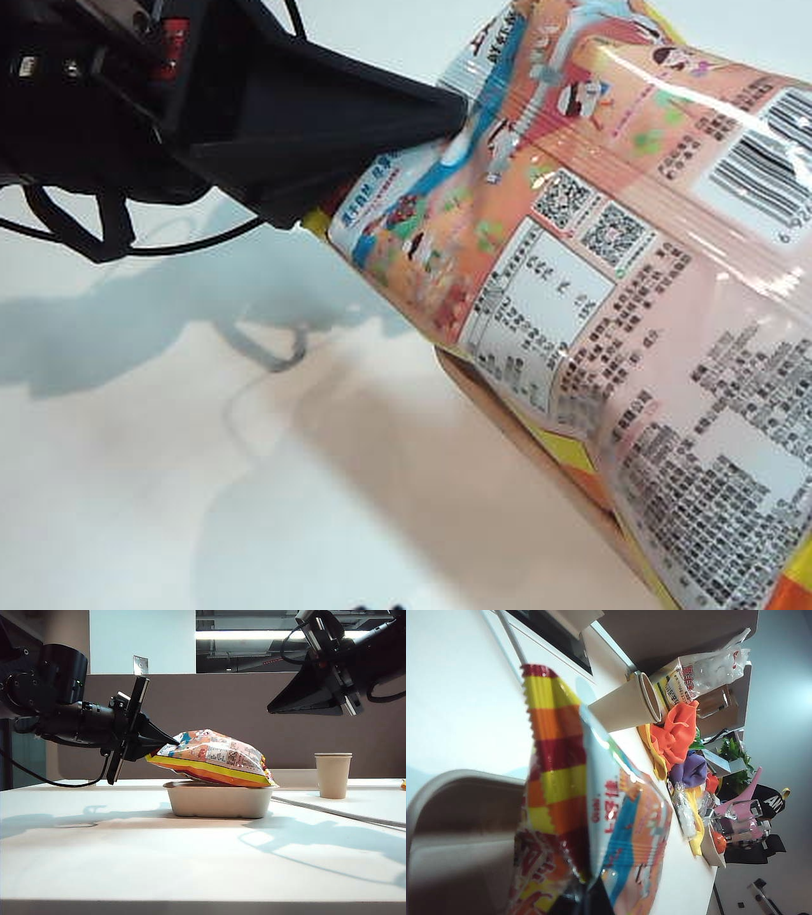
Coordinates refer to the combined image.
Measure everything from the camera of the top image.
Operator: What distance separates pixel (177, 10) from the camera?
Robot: 240 millimeters
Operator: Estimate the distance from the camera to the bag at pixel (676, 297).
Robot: 178 millimeters
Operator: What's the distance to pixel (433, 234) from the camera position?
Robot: 232 millimeters
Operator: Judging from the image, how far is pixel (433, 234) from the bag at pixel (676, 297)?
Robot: 77 millimeters
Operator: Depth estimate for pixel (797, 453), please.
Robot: 161 millimeters
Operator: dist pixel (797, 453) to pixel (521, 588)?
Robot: 128 millimeters
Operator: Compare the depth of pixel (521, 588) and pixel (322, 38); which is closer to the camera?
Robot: Pixel (521, 588)
